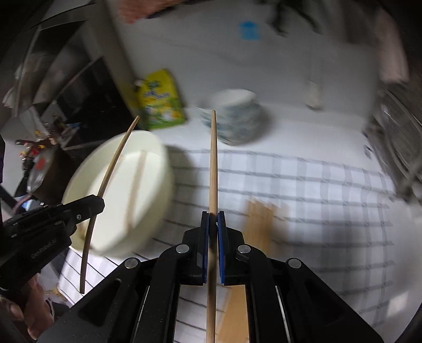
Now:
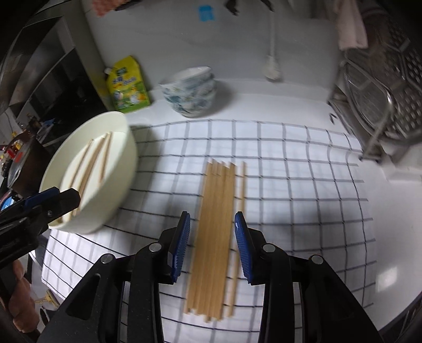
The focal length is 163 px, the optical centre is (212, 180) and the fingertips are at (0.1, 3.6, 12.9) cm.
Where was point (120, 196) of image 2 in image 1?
[154, 225]
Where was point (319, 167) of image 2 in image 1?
[352, 209]
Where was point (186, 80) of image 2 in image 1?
[228, 107]
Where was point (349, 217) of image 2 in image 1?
[374, 261]
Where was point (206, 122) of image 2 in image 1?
[246, 154]
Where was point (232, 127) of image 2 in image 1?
[273, 162]
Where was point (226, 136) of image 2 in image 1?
[266, 172]
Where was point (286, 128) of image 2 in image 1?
[326, 167]
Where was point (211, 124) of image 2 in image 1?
[252, 157]
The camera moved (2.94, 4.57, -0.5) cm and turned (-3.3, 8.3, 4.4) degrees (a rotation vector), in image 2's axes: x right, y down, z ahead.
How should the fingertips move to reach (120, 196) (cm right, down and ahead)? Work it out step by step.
Same point in image 1: (154, 225)
Lens distortion: too large to triangulate
Depth: about 24.2 cm
Right of the camera: about -15.4 cm
Down from the camera: about 2.7 cm
Offset = (right, down, depth) - fingertips = (-15.4, 2.7, 24.2) - (0.1, 3.6, 12.9) = (-15.5, -0.9, 11.3) cm
Between the fingers? no
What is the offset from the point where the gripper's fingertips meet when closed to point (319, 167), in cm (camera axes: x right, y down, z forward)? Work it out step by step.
Same point in image 1: (352, 209)
Lens distortion: too large to triangulate
Depth: about 24.9 cm
Right of the camera: about 19.6 cm
Down from the camera: about -2.4 cm
Offset = (right, down, depth) - fingertips = (19.6, -2.4, 24.9) - (0.1, 3.6, 12.9) = (19.5, -6.0, 12.0) cm
Between the fingers? no
